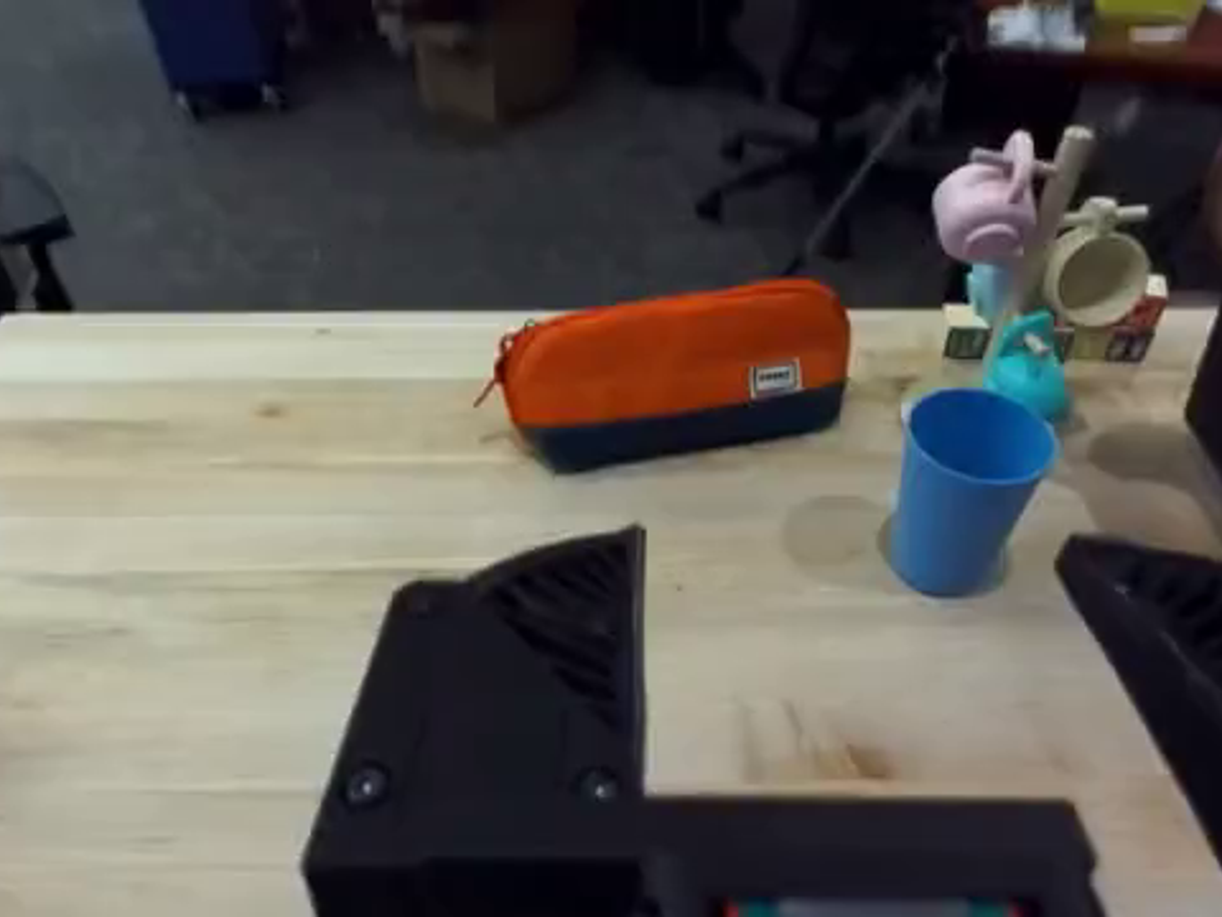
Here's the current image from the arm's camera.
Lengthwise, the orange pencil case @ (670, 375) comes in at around 23 centimeters.
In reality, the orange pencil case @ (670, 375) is 10 centimeters wide.
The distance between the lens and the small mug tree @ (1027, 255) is 55 centimeters.
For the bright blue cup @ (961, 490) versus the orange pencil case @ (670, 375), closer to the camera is the bright blue cup.
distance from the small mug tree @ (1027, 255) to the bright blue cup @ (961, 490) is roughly 18 centimeters
